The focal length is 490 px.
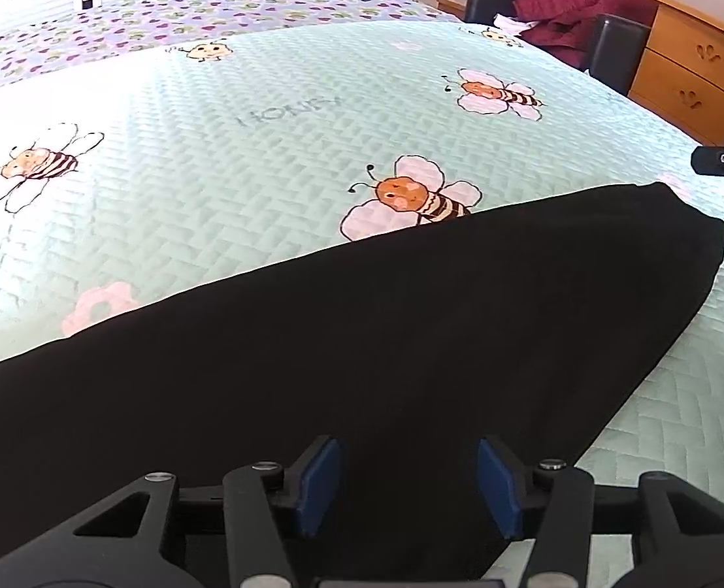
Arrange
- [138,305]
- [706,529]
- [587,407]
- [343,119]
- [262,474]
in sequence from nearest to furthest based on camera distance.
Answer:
1. [706,529]
2. [262,474]
3. [587,407]
4. [138,305]
5. [343,119]

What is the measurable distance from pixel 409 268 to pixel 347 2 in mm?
1019

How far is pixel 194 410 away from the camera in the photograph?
0.209m

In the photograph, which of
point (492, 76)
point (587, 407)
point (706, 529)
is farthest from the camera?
point (492, 76)

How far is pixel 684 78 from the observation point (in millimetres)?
1039

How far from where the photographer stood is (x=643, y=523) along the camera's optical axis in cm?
6.9

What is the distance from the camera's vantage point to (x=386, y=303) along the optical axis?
0.270 m

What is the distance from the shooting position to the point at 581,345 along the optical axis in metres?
0.264

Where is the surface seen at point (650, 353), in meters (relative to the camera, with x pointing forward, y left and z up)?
(0.268, -0.182, -0.036)

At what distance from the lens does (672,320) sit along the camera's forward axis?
0.959 ft

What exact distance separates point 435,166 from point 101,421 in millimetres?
339

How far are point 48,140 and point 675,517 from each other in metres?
0.590

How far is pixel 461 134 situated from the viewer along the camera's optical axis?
0.484 m

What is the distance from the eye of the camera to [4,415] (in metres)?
0.190

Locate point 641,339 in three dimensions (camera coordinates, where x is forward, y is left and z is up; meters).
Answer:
(0.275, -0.179, -0.027)

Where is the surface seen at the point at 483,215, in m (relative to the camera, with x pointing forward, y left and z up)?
(0.350, -0.089, 0.059)

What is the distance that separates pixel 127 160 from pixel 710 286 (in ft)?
1.723

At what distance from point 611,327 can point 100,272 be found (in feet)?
1.094

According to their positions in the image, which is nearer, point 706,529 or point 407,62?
point 706,529

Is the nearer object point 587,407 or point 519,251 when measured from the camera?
point 587,407

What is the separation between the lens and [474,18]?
158.0cm

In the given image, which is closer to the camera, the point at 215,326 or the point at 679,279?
the point at 215,326

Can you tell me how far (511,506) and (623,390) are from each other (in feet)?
0.641
